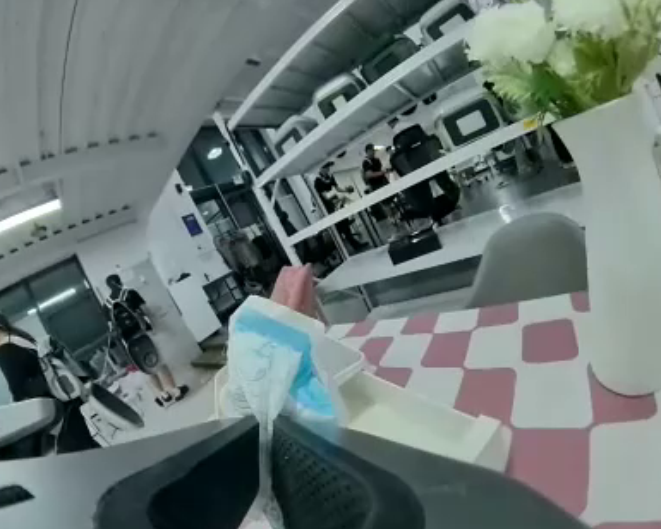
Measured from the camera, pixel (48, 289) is 2.61 metres away.
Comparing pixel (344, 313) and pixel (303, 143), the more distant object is pixel (344, 313).
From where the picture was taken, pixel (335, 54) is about 1.36 metres away.
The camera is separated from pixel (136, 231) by 3.82 metres.
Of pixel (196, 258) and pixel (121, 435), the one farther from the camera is pixel (196, 258).
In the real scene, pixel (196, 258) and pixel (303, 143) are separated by 4.12 metres, point to point.
